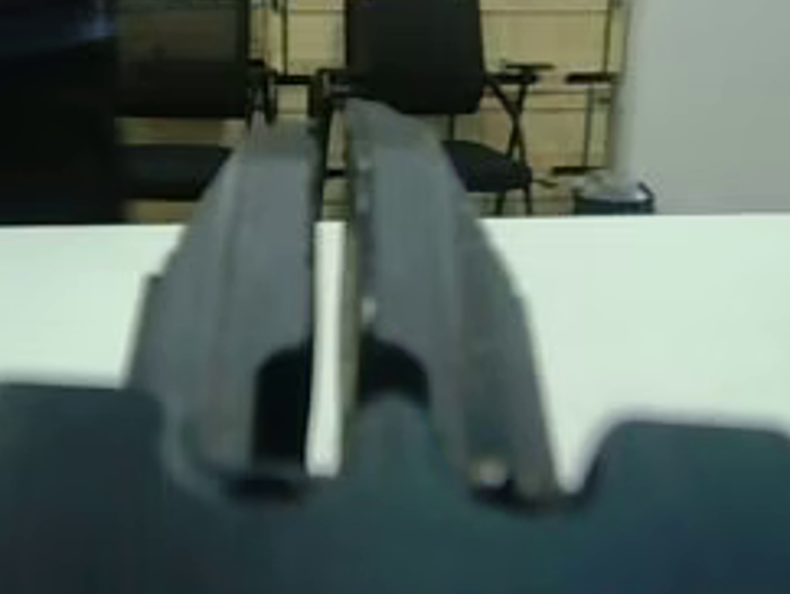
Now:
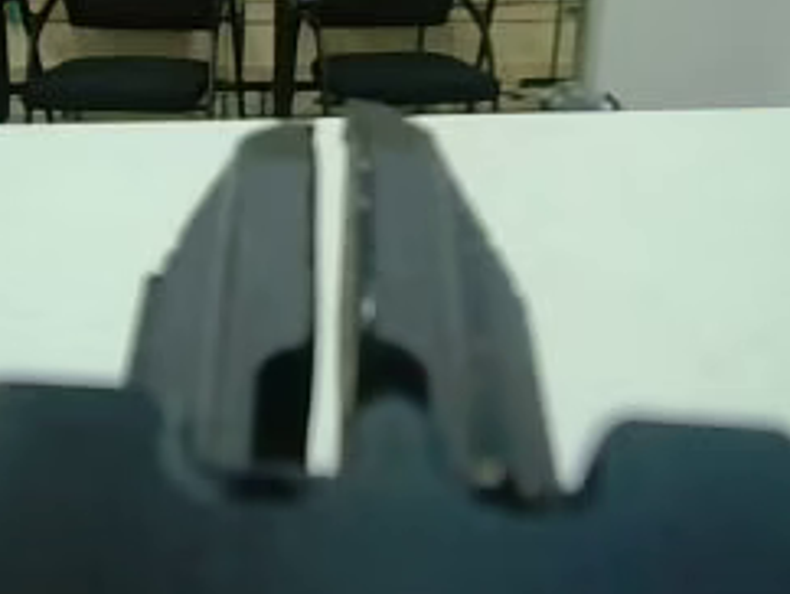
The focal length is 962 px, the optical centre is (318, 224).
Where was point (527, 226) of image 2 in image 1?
[579, 341]
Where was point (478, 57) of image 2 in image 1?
[509, 145]
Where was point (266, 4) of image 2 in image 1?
[299, 94]
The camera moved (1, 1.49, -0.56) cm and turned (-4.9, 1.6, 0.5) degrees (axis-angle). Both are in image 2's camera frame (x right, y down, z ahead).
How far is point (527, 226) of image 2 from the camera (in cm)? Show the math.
Match in image 1: (579, 341)
Lens distortion: small
Corrected for the turn = (579, 341) rotated by (4.9, -1.6, -0.5) degrees = (549, 256)
Parallax in y = 256 - 226 = 30 px
Pixels from centre = 256 - 224 = 32 px
Depth = (focal length * move down - pixels from centre * move ahead) / parallax = (962 * 1.49 - 32 * (-0.56)) / 30 = (1433.38 - (-17.92)) / 30 = 1451.3 / 30 = 48.4 cm
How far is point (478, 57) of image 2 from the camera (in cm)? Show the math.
Match in image 1: (509, 145)
Lens distortion: small
Corrected for the turn = (509, 145) rotated by (4.9, -1.6, -0.5) degrees = (482, 60)
Parallax in x = 482 - 478 = 4 px, too small to triangulate
Depth by eye: about 271.6 cm
